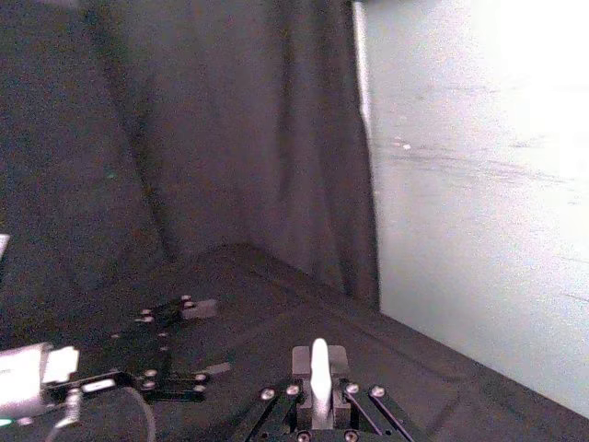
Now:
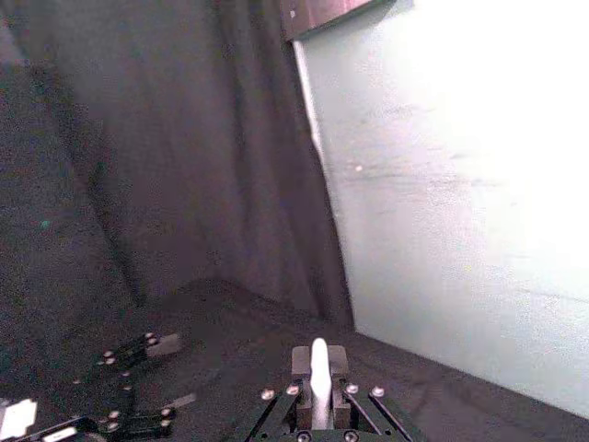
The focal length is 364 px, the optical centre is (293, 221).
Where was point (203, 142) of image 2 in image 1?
[248, 103]
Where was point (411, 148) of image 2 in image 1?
[470, 131]
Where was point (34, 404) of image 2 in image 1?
[76, 352]
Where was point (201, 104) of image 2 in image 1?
[250, 63]
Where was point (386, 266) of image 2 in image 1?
[422, 252]
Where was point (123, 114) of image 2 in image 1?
[171, 67]
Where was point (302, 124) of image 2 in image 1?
[351, 93]
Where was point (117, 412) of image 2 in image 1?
[154, 372]
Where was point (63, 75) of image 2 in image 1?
[114, 19]
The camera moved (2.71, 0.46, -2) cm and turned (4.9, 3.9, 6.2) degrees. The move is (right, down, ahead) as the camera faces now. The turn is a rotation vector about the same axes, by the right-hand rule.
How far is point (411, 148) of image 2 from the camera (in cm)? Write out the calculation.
Same point in image 1: (470, 131)
Lens distortion: small
Without the rotation = (470, 131) rotated by (-4.9, -3.9, -6.2) degrees = (429, 149)
Disparity in x = 429 - 411 = 18 px
Pixels from centre = 429 - 293 = 136 px
Depth = (focal length * move right - pixels from centre * move ahead) / disparity = (364 * 2.71 - 136 * (-2)) / 18 = (986.44 - (-272)) / 18 = 1258.44 / 18 = 69.9 cm
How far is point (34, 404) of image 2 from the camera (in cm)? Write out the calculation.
Same point in image 1: (76, 352)
Lens distortion: small
Without the rotation = (76, 352) rotated by (-4.9, -3.9, -6.2) degrees = (50, 422)
Disparity in y = 422 - 404 = 18 px
Pixels from centre = 422 - 221 = 201 px
Depth = (focal length * move down - pixels from centre * move ahead) / disparity = (364 * 0.46 - 201 * (-2)) / 18 = (167.44 - (-402)) / 18 = 569.44 / 18 = 31.6 cm
